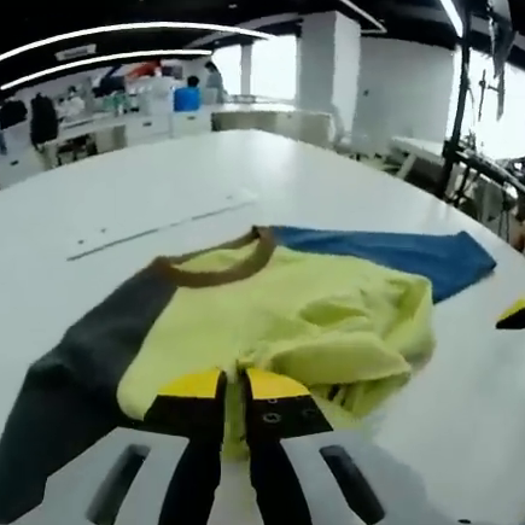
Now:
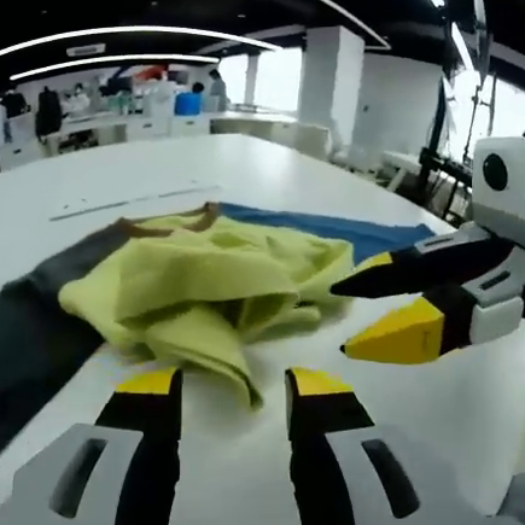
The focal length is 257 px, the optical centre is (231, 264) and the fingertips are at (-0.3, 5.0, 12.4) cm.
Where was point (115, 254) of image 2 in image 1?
[165, 315]
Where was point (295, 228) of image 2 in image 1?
[362, 258]
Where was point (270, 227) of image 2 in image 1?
[335, 257]
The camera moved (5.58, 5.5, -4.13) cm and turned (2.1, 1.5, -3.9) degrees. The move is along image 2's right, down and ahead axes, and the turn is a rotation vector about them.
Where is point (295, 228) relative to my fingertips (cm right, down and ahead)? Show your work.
Same point in image 1: (362, 258)
Lens distortion: too large to triangulate
Depth ≈ 30.7 cm
Right of the camera ≈ 7.8 cm
Down from the camera ≈ -4.4 cm
Offset = (right, down, depth) − fingertips = (7.8, -4.4, 30.7) − (-0.3, 5.0, 12.4) = (8.1, -9.4, 18.3) cm
Between the fingers? no
